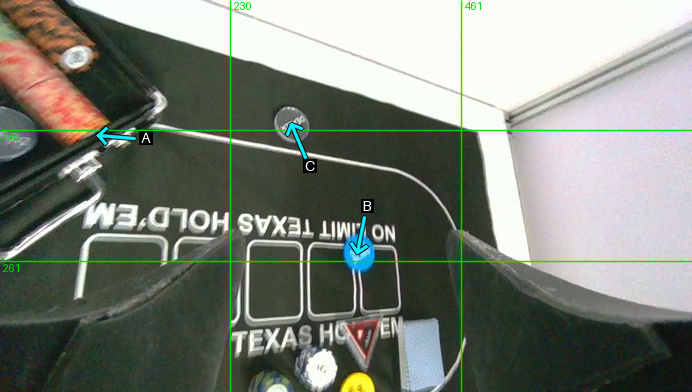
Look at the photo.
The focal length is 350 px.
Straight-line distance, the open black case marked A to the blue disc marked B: 32.9 cm.
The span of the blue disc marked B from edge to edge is 5.4 cm.
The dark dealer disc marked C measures 5.1 cm across.
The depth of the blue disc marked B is 49.4 cm.
